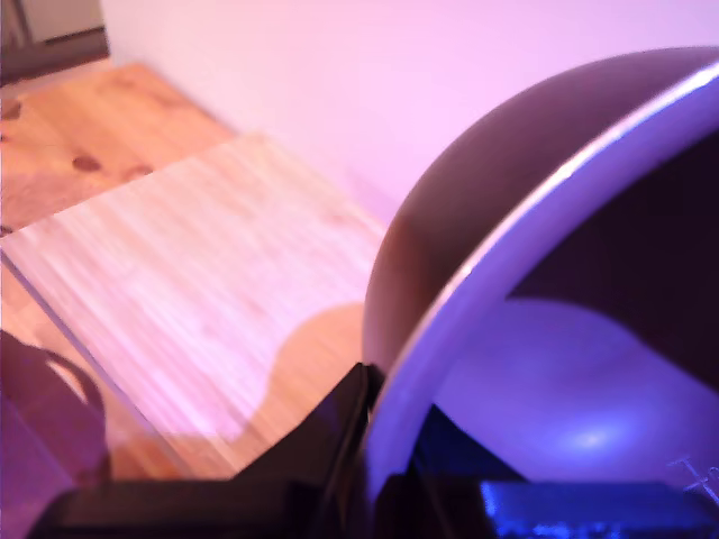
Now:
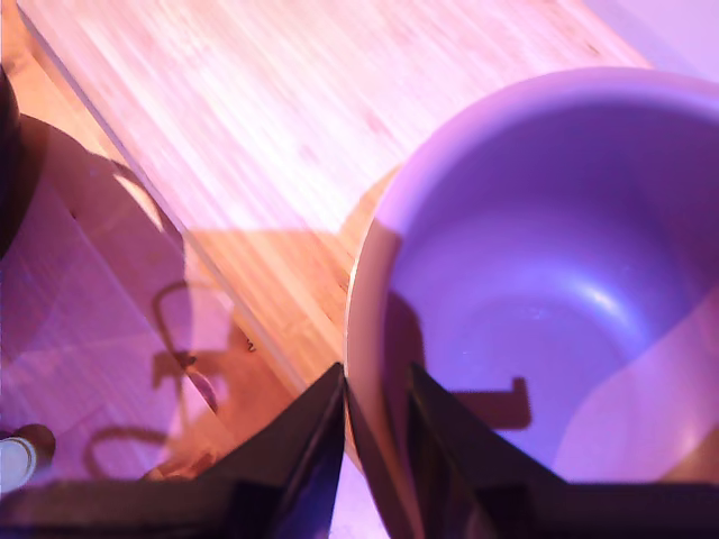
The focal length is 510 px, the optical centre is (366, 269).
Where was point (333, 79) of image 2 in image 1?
[226, 281]
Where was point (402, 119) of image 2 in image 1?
[274, 304]
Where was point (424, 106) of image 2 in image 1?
[288, 294]
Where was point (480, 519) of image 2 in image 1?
on the gripper
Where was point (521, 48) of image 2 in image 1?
[351, 255]
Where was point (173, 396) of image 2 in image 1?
out of view
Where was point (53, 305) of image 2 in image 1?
out of view
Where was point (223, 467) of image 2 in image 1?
on the gripper
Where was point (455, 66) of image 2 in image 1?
[309, 268]
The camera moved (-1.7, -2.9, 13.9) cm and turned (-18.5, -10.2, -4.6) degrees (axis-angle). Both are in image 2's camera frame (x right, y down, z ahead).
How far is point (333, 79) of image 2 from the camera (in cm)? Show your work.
Match in image 1: (226, 281)
Lens distortion: small
Without the rotation = (226, 281) rotated by (18.5, 10.2, 4.6) degrees = (323, 106)
Shift in y = 106 - 79 = 27 px
Pixels from centre = 106 - 269 = -163 px
Depth = (focal length · move down - pixels from centre · move ahead) / shift = (510 · (-2.9) - (-163) · 13.9) / 27 = (-1479 - (-2265.7)) / 27 = 786.7 / 27 = 29.1 cm
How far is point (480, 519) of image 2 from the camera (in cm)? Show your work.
Match in image 1: it moves with the camera, so can't triangulate
Depth ≈ 7.2 cm
